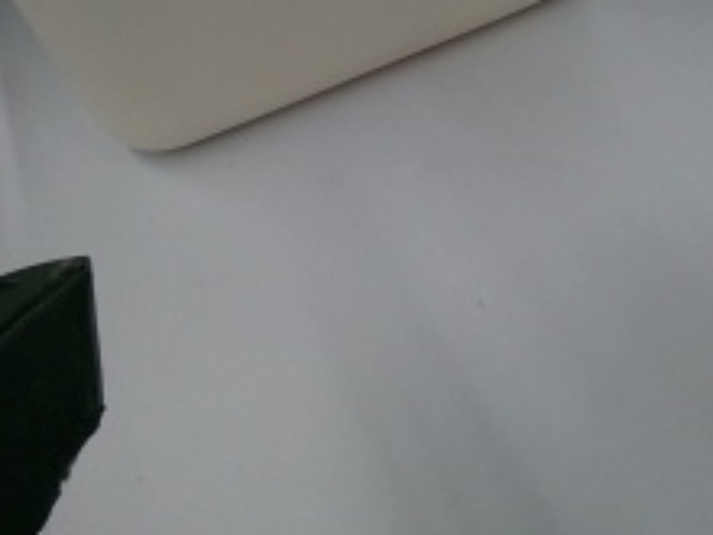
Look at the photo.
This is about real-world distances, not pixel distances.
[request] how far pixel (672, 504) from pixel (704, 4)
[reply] That's roughly 23.3cm.
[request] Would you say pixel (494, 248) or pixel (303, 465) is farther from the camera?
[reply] Pixel (494, 248), by depth.
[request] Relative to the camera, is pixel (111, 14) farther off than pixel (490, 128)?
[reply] no
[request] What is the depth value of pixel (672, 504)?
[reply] 20.4cm.
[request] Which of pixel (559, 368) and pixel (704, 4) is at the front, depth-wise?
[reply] Pixel (559, 368) is closest.
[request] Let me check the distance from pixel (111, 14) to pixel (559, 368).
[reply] About 19.2cm, straight-line.
